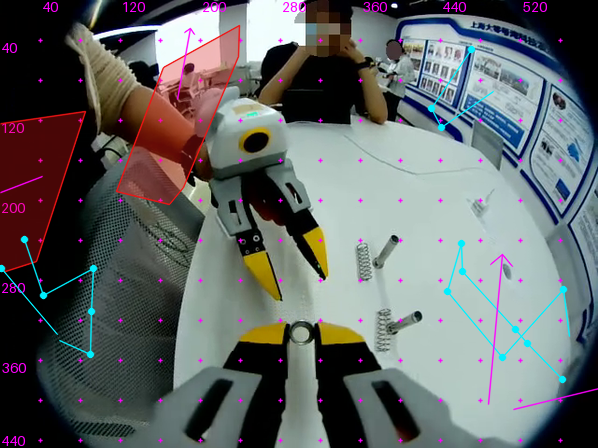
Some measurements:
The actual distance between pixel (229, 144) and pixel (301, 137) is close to 39.0 cm.
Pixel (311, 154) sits 42.5 cm from the camera.
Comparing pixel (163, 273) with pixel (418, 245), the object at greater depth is pixel (418, 245).
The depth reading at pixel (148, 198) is 21.3 cm.
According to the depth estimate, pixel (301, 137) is 48.1 cm from the camera.
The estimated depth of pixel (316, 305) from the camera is 21.6 cm.
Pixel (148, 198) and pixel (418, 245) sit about 41.3 cm from each other.
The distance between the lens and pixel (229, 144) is 13.9 cm.
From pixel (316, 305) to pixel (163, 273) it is 22.9 cm.
